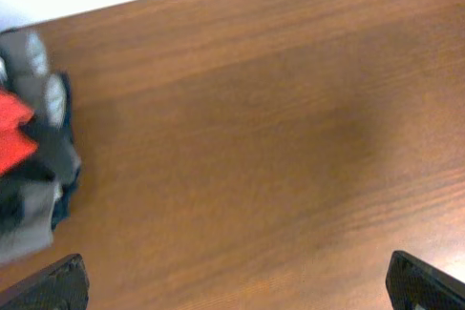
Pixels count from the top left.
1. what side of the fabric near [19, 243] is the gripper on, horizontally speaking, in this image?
Right.
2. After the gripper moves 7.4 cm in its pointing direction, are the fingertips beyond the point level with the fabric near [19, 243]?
No.
